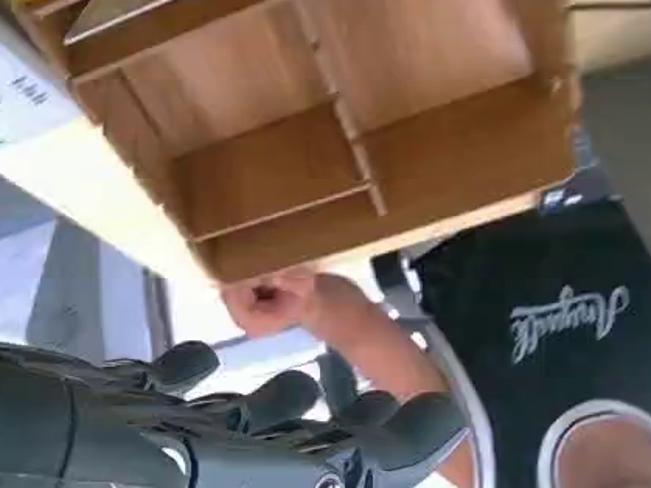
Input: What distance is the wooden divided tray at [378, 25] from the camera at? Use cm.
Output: The depth is 32.0 cm.
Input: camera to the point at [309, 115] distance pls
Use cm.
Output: Roughly 34.7 cm.
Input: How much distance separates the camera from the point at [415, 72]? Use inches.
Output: I'd estimate 13.5 in.
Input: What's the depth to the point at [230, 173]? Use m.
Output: Looks like 0.347 m.
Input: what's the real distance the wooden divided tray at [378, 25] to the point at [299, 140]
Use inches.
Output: 2.7 in or so.
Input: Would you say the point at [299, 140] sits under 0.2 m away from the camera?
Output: no
